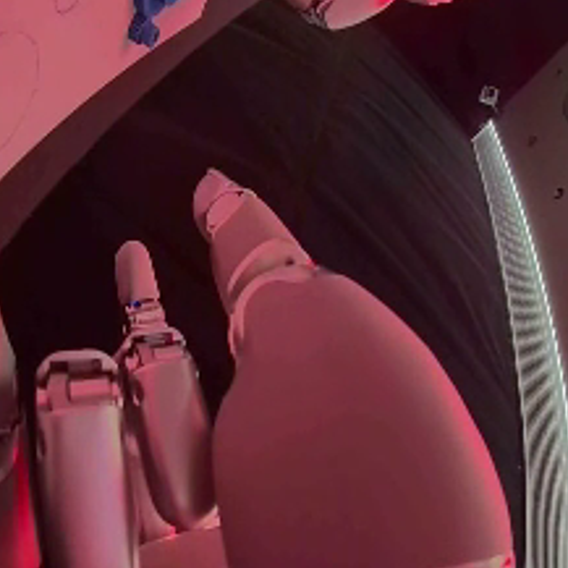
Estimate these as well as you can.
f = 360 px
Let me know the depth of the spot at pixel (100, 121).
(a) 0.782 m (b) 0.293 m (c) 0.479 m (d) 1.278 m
(b)
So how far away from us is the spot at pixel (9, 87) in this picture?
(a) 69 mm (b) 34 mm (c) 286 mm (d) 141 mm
(d)
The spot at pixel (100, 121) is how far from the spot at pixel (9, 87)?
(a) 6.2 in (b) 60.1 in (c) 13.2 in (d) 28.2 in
(a)
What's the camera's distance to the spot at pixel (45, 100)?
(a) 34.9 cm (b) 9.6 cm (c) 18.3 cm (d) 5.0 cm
(c)
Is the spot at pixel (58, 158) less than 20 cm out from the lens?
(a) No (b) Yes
(a)
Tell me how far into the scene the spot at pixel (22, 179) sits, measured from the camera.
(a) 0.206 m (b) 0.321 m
(a)
